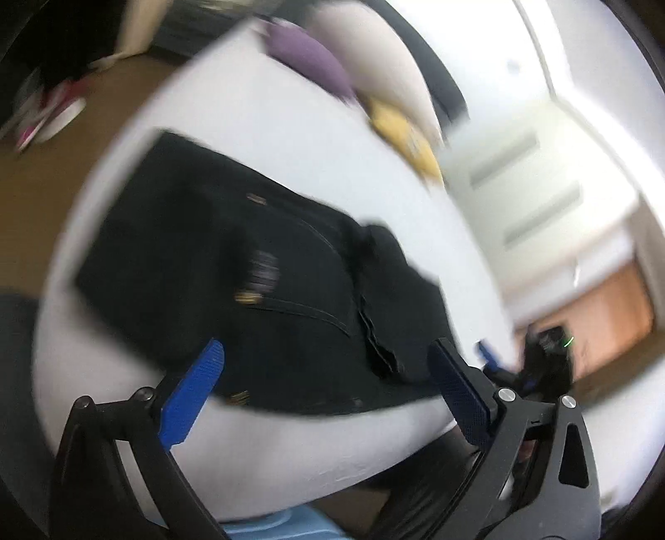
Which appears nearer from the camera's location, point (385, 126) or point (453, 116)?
point (385, 126)

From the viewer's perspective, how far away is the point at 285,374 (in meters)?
0.200

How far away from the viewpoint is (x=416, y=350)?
1.151ft

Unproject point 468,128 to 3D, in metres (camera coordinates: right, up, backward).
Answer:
(1.401, 1.443, -2.038)

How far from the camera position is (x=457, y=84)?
158.1 cm

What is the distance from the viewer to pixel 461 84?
1577 mm

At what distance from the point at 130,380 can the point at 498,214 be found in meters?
3.053

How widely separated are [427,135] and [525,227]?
1.914m

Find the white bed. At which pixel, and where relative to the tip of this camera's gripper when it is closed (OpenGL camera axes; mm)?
(258,137), offset (-124, 266, -260)

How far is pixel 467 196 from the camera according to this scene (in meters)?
2.508

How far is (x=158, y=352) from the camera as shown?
5.53 inches

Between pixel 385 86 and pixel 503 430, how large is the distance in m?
1.384

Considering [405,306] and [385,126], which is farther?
[385,126]

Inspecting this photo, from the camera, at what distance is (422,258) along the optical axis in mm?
611

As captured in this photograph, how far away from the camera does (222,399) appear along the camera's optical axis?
16.5 cm

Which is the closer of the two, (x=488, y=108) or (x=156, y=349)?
(x=156, y=349)

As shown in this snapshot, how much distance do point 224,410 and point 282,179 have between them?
0.326 meters

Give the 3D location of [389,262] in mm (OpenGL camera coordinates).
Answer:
(94, 13, -397)
